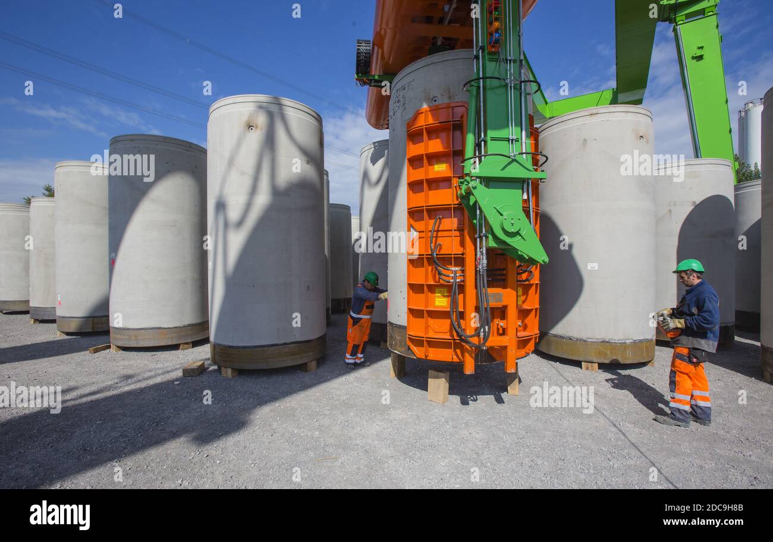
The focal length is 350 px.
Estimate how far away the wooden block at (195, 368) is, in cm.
578.1
